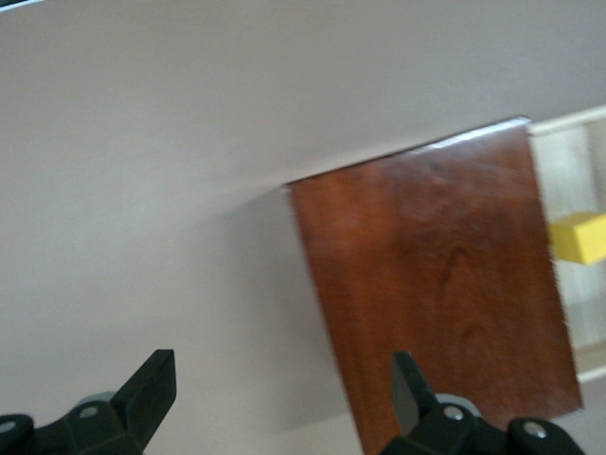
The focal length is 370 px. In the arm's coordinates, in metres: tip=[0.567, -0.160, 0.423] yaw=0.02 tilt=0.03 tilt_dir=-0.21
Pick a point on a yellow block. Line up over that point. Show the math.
Yellow block: at (578, 234)
Going straight down, the gripper lands at: (290, 244)
Error right in the image ≈ 0.351 m
Error up in the image ≈ 0.026 m
Image right, in the arm's axes = (cos(yaw), sin(yaw)) = (cos(0.02), sin(0.02)) = (1.000, 0.020)
Image up, in the arm's axes = (-sin(yaw), cos(yaw)) = (-0.020, 1.000)
Move = error right · image right + error up · image up = 0.351 · (1.000, 0.020) + 0.026 · (-0.020, 1.000) = (0.350, 0.033) m
Goal = tip + move = (0.567, -0.160) + (0.350, 0.033) = (0.917, -0.127) m
Distance to move = √(0.350² + 0.033²) = 0.352 m
Lined up already (within 0.02 m)? 0.352 ≥ 0.02, so no
